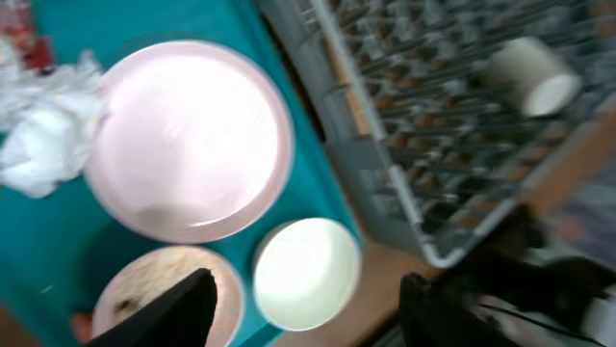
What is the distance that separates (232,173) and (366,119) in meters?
0.145

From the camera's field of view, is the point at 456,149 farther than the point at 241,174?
Yes

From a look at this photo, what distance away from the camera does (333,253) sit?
0.347 metres

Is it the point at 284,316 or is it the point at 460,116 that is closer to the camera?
the point at 284,316

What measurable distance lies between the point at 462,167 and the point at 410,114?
0.347ft

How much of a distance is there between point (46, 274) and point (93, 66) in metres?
0.181

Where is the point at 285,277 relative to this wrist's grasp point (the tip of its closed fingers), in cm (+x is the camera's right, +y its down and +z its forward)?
(-2.6, 7.9, 24.8)

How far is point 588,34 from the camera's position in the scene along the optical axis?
1.538 ft

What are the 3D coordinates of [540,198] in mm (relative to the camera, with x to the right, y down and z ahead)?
(410, 42, 550)

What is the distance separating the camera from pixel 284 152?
1.107ft

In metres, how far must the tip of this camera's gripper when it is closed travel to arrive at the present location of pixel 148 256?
0.215

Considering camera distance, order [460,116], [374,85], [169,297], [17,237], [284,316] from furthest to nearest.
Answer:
[460,116] → [374,85] → [284,316] → [17,237] → [169,297]

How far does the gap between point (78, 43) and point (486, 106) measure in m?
0.466

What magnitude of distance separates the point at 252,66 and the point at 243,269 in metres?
0.213

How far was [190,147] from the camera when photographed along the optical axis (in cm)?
30.4

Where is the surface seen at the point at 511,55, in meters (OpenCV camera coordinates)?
(0.257, -0.151, 0.394)

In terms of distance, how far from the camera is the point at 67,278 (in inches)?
10.73

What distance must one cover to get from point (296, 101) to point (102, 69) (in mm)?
182

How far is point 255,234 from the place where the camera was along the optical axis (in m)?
0.341

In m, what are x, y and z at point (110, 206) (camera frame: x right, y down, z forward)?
(-0.171, 0.028, 0.266)

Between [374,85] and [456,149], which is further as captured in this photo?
[456,149]

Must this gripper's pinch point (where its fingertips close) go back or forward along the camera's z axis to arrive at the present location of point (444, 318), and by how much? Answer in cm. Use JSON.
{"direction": "back", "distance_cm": 2.8}

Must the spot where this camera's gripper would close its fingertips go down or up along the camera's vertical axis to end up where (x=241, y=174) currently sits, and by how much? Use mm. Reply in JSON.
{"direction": "up", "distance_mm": 33}

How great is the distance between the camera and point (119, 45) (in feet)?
0.900

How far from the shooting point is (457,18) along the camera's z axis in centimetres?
40.6

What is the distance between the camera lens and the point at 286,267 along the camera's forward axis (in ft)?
1.122

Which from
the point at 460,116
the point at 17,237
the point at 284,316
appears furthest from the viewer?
the point at 460,116
